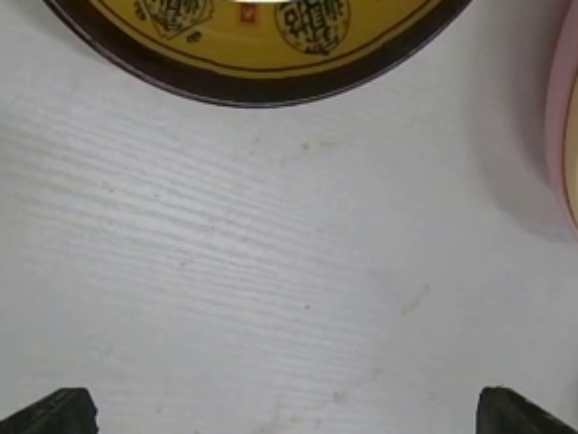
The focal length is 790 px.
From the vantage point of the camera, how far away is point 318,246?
0.922ft

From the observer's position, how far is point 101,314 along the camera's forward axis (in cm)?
25.7

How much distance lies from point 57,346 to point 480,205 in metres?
0.164

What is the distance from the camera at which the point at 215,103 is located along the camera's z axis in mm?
216

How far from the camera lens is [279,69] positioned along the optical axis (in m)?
0.223

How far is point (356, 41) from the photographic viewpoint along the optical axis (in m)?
0.230

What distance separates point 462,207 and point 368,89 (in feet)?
0.234

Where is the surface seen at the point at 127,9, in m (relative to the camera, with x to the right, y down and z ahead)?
(-0.039, -0.050, 0.201)

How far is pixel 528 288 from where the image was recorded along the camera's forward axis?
0.344 m

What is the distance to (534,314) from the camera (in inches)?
14.06

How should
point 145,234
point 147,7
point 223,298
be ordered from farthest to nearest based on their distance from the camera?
point 223,298 → point 145,234 → point 147,7

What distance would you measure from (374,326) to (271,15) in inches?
5.61

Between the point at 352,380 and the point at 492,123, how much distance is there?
0.394 feet

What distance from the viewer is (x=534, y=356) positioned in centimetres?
37.6

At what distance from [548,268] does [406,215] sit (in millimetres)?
91

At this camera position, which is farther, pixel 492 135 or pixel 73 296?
pixel 492 135

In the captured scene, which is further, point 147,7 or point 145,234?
point 145,234

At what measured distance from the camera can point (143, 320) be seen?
26.5 cm

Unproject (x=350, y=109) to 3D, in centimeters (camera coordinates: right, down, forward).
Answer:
(2.0, -3.3, 25.6)

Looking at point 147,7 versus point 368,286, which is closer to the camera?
point 147,7

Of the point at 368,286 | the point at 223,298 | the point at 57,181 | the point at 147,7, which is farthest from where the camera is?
the point at 368,286

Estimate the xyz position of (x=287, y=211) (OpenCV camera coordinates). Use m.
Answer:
(0.000, -0.001, 0.267)

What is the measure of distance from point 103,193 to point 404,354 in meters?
0.157
